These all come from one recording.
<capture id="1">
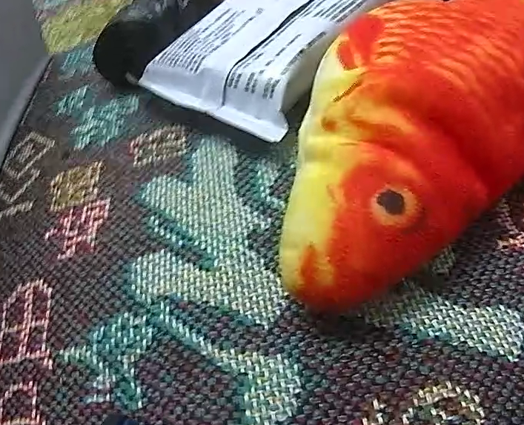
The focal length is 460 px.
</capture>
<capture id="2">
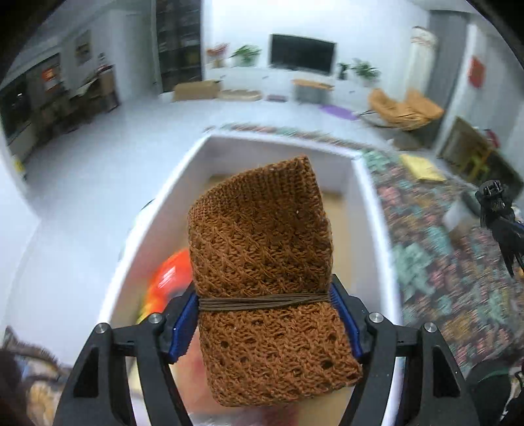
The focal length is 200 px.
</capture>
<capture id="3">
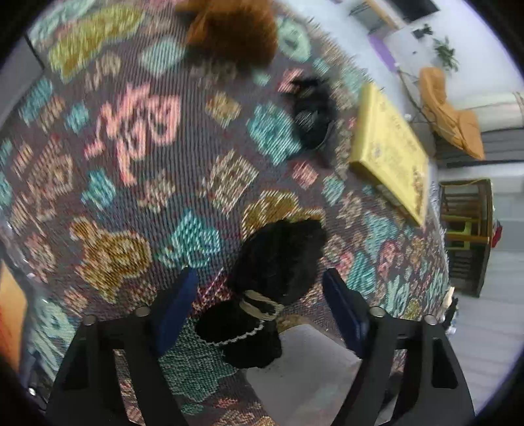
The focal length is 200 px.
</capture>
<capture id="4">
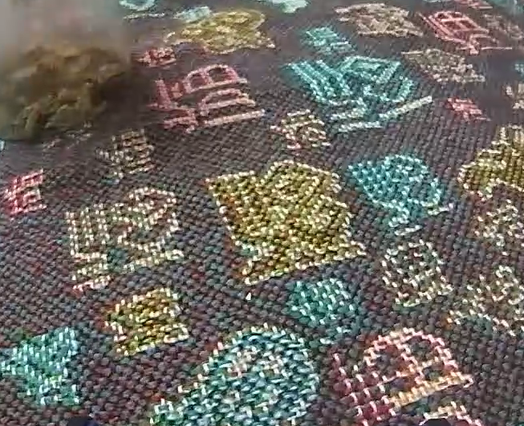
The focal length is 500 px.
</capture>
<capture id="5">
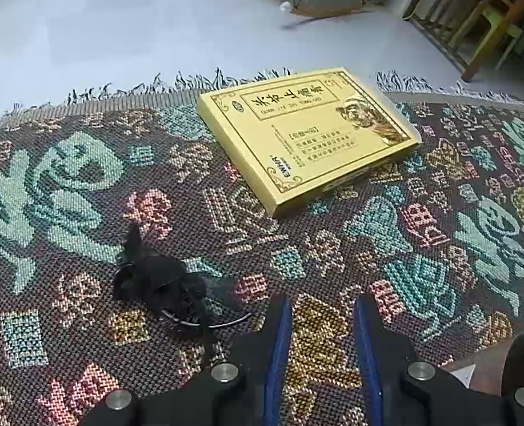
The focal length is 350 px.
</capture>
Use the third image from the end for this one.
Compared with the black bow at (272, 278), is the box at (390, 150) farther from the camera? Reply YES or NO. YES
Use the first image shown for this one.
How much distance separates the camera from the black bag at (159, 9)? 0.200 meters
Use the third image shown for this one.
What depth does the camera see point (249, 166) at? 0.134 meters
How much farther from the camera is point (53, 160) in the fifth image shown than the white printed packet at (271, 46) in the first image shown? 0.091 meters
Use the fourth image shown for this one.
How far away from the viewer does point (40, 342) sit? 0.130 meters
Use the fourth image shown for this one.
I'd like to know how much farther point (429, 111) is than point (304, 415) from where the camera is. 0.086 meters
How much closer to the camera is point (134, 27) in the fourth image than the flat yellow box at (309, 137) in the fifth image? 0.045 meters
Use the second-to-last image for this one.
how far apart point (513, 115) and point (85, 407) 0.208 meters
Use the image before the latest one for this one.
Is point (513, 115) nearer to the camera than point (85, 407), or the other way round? point (85, 407)
